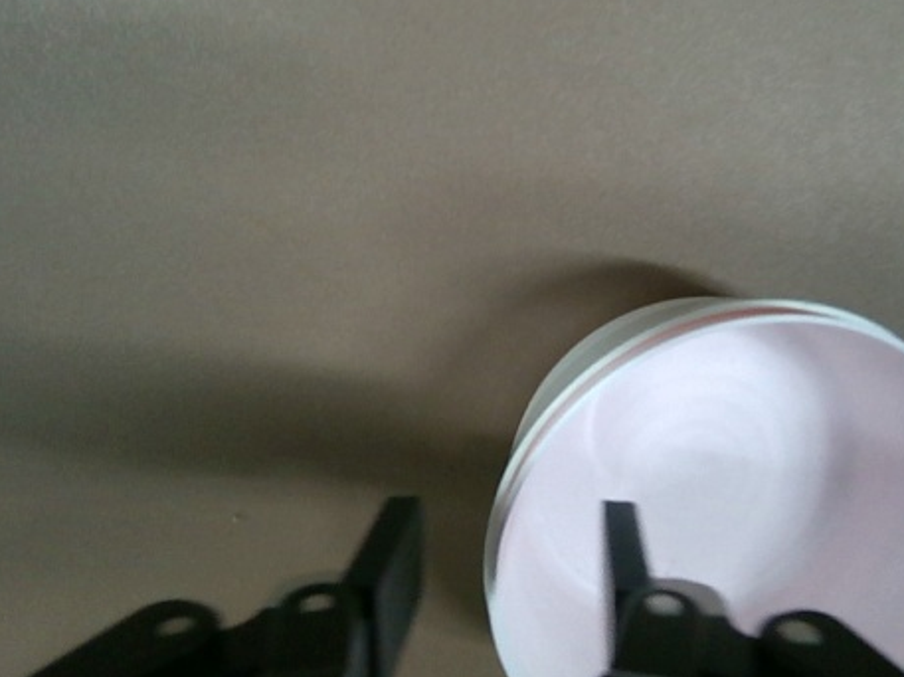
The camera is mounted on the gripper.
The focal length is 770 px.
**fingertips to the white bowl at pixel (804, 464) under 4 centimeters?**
No.

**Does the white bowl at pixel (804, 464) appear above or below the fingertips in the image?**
Above.

